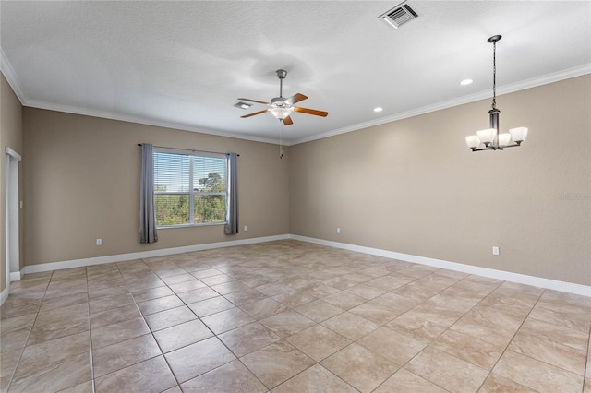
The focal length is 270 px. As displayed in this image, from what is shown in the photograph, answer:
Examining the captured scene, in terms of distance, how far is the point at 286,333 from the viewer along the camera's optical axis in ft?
8.58

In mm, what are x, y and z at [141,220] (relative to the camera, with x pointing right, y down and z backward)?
(-3179, 506, -5621)

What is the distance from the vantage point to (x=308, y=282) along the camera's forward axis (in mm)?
4102

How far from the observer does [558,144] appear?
12.1 feet

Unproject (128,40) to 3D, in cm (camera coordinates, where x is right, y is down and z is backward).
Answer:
(-173, -162, -282)

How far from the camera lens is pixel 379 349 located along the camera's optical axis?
2350mm

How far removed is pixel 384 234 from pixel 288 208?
3280 millimetres

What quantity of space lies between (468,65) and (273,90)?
8.59 feet

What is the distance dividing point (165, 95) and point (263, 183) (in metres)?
3.75

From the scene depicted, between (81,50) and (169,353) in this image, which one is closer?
(169,353)

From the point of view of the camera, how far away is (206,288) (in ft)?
12.8

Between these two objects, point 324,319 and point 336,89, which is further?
point 336,89

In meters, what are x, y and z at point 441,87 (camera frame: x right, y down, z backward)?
(2.22, -1.66, -4.12)

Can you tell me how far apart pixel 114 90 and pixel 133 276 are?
2.95 m

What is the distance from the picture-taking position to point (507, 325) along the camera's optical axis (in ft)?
9.09

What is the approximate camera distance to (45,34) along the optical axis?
2713 millimetres

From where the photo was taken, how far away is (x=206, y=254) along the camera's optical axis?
6098mm

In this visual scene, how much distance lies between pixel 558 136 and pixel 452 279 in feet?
8.03

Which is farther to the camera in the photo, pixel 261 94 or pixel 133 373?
pixel 261 94

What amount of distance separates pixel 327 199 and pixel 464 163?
3.26 meters

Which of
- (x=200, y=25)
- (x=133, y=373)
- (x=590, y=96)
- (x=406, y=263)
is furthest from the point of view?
(x=406, y=263)

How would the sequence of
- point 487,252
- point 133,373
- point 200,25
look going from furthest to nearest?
point 487,252 → point 200,25 → point 133,373

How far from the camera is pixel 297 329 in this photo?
2.69 m
